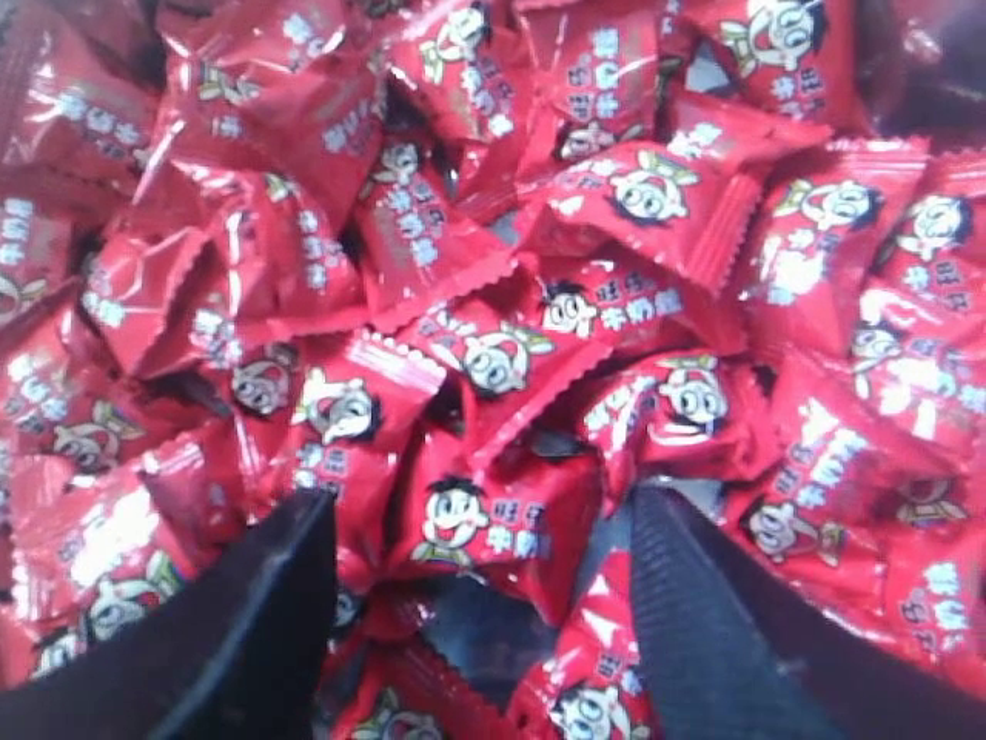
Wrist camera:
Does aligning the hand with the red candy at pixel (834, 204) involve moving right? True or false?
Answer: true
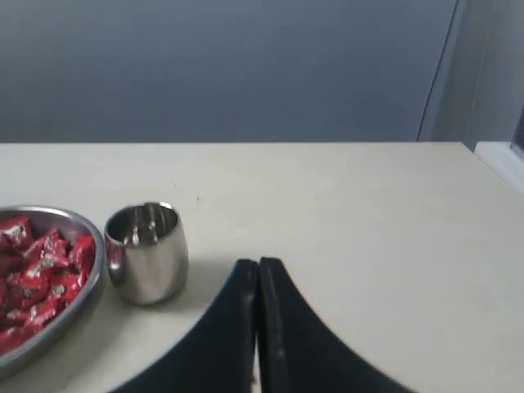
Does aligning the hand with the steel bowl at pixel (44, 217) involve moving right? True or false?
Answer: false
